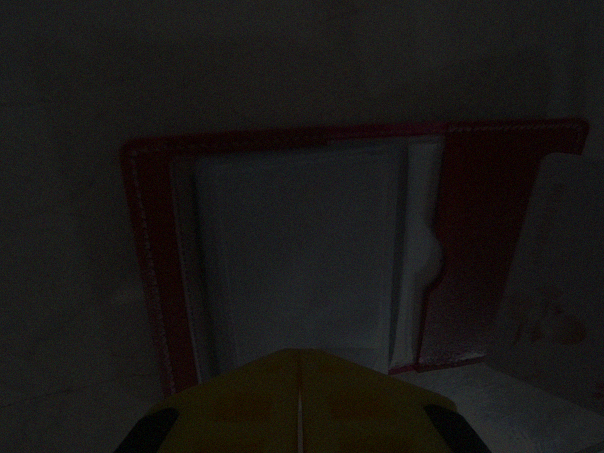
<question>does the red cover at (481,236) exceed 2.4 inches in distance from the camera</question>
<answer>yes</answer>
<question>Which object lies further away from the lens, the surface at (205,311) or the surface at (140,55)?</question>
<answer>surface at (205,311)</answer>
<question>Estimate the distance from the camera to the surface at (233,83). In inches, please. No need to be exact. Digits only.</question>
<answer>4</answer>
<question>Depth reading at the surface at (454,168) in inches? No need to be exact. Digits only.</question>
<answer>5</answer>
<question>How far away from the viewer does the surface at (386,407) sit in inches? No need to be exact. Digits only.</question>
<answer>3</answer>
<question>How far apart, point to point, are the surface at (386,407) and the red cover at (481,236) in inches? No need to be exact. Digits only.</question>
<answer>4</answer>
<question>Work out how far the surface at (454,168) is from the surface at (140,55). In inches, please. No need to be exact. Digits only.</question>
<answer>4</answer>
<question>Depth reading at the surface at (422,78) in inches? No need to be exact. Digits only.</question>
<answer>5</answer>
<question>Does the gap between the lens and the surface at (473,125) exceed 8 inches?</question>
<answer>no</answer>
